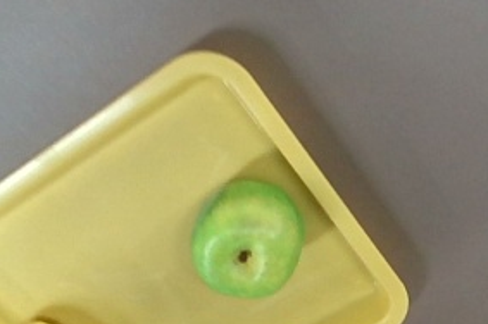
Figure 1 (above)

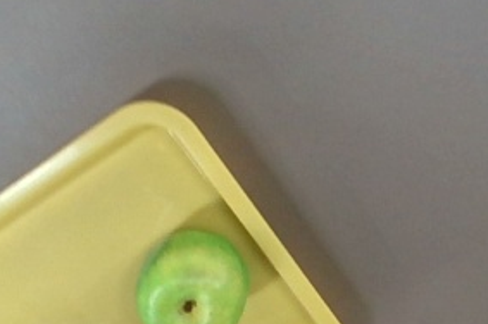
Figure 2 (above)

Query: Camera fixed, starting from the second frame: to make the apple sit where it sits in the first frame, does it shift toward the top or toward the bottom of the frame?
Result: toward the top
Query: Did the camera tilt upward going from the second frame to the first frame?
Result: no
